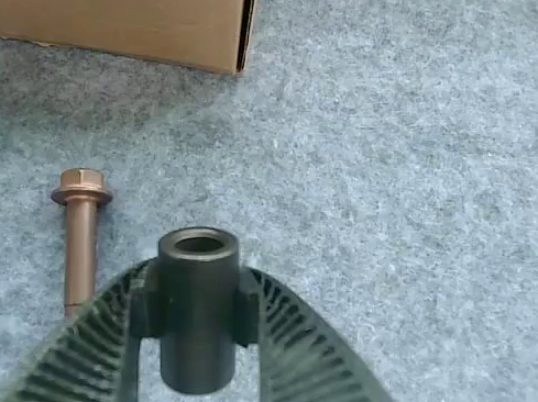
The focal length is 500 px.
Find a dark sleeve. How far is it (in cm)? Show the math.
Position in the image: (196, 301)
Edge pixels: (185, 392), (195, 228)
Apparent span = sqrt((195 - 185)**2 + (392 - 228)**2) = 164 px
Physical span ~ 3.8 cm
Distance = focal length * physical span / apparent span = 500 * 3.8 / 164 = 11.6 cm
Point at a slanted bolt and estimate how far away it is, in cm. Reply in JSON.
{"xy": [81, 235], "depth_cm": 16.7}
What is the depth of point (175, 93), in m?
0.200
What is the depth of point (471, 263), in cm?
18.1
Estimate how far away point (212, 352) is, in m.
0.115
